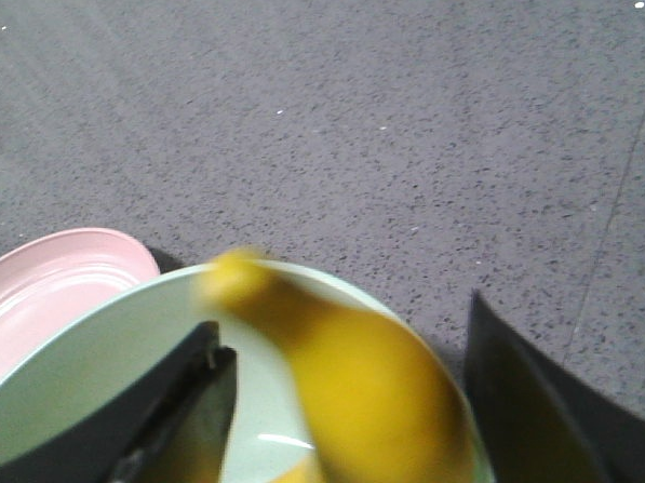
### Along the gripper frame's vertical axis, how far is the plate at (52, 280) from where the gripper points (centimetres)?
In the gripper frame, the vertical correction needed to align with the plate at (52, 280) is 9.8 cm down.

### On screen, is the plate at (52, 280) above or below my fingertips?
In the image, the plate at (52, 280) is above the fingertips.

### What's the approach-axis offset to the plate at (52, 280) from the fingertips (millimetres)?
Along the tool axis, the plate at (52, 280) sits beyond the tool tip by 219 mm.

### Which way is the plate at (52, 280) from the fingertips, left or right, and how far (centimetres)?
Measured left/right from the fingertips, the plate at (52, 280) sits 19.3 cm to the left.

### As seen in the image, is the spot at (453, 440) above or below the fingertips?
In the image, the spot at (453, 440) is below the fingertips.

